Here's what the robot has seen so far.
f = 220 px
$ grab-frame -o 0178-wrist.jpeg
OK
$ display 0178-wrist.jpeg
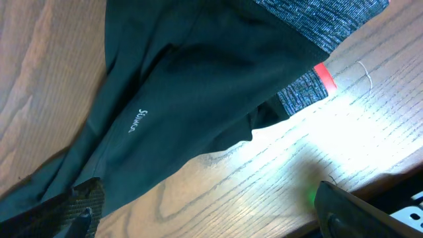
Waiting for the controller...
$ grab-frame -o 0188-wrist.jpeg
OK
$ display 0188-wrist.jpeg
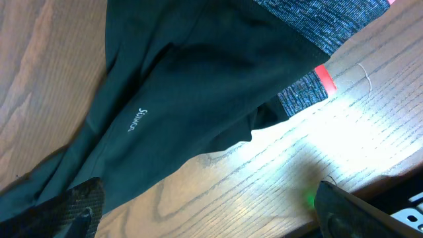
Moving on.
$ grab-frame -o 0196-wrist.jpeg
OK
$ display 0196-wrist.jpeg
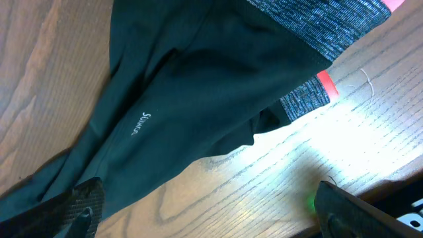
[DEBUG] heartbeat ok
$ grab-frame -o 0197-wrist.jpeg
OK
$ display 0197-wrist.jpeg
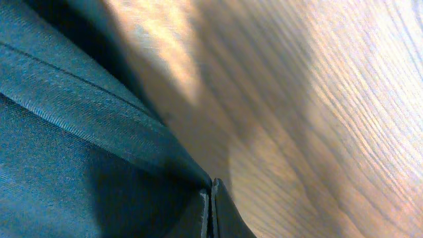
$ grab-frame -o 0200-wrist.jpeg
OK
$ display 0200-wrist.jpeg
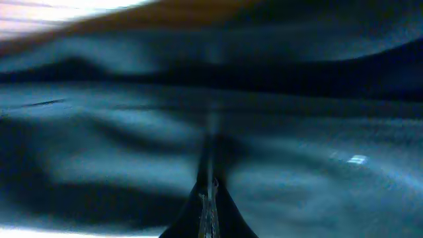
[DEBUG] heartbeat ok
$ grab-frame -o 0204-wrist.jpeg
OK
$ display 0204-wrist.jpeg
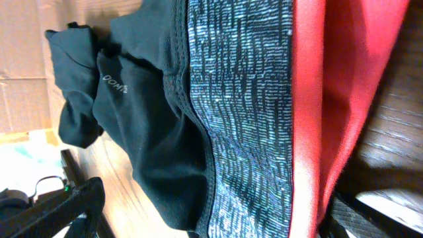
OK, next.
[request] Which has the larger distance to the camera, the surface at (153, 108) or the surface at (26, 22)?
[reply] The surface at (26, 22)
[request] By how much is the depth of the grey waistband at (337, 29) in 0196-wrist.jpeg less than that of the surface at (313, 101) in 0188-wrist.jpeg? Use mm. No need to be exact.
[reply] 62 millimeters
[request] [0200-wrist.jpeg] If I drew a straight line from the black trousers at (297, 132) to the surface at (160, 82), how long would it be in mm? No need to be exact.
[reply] Roughly 66 millimeters
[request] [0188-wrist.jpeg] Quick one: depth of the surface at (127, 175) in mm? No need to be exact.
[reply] Roughly 261 millimeters
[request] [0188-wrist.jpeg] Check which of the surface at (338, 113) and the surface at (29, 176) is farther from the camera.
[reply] The surface at (29, 176)
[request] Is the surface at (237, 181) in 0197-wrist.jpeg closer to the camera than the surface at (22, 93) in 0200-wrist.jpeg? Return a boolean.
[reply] False
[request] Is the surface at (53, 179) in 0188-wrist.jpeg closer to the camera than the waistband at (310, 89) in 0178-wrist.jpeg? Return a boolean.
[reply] False
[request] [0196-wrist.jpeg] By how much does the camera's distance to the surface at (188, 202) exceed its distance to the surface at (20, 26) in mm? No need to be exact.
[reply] Roughly 76 millimeters
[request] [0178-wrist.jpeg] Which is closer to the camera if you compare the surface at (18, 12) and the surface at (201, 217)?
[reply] The surface at (18, 12)
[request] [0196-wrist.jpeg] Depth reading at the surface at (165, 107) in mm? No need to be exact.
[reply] Roughly 206 millimeters
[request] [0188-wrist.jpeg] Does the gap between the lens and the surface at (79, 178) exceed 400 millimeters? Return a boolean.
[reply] False
